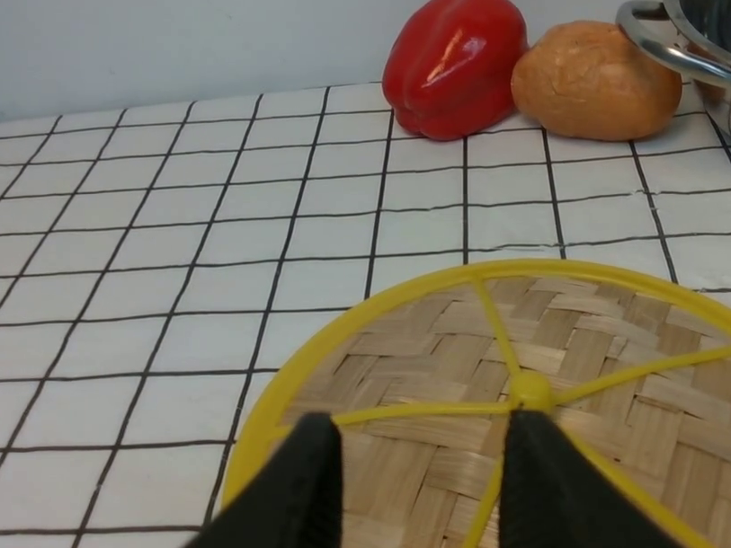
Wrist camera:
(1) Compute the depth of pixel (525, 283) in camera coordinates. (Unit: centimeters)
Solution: 33.0 centimeters
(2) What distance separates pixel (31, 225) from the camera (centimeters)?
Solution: 46.3 centimeters
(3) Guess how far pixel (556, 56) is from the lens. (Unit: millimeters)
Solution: 419 millimeters
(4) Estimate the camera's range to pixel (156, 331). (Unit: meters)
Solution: 0.375 meters
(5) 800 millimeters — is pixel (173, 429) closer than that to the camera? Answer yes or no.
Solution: Yes
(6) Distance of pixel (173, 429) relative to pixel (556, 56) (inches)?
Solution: 10.4 inches
